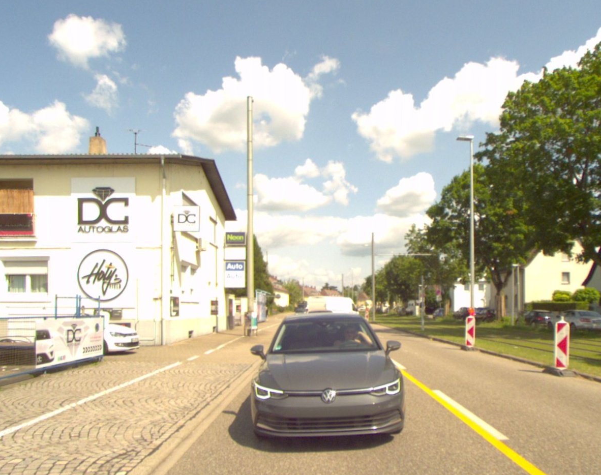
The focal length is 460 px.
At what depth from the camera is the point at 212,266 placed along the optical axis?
83.4 feet

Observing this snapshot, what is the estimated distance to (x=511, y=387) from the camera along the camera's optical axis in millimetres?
8832

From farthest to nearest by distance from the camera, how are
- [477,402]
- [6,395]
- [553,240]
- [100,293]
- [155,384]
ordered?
1. [553,240]
2. [100,293]
3. [155,384]
4. [6,395]
5. [477,402]

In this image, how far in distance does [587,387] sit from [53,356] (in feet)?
37.7

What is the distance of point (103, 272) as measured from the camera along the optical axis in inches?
717

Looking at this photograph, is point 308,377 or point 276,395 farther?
point 308,377

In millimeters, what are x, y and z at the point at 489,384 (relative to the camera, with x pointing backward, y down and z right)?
(-9090, 3033, 3955)

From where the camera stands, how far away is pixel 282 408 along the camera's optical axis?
453 centimetres

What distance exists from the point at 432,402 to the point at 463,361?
6.09 m

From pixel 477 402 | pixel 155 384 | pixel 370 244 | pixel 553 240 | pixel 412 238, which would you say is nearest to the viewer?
pixel 477 402

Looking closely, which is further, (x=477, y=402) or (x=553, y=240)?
(x=553, y=240)

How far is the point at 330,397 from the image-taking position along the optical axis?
4639 mm

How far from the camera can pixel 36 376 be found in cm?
955

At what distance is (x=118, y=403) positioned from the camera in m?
7.66

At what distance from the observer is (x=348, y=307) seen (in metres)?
38.7

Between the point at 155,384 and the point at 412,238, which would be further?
the point at 412,238

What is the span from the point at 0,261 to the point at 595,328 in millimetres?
29883

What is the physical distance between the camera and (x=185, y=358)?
565 inches

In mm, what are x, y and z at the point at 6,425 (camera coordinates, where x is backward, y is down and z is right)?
(-6204, 2596, -4034)

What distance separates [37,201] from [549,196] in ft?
78.6

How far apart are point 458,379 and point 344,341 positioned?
171 inches

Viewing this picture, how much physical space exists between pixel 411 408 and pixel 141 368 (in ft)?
25.6

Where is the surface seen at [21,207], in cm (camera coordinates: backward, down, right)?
(-1846, -102, -1054)
